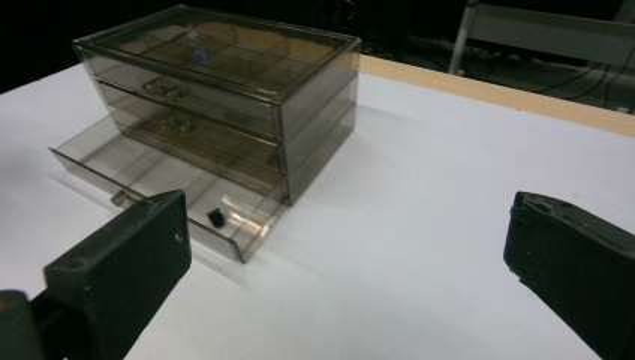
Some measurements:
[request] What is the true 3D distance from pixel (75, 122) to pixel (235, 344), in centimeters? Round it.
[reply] approx 35 cm
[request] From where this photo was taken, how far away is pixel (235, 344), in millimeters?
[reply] Pixel (235, 344) sits about 207 mm away.
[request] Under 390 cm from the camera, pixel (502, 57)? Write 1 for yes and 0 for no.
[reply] 1
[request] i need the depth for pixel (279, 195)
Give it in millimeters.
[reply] About 276 mm.
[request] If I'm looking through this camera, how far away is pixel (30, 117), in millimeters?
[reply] Estimated at 399 mm.
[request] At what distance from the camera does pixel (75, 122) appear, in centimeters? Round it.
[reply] About 39 cm.
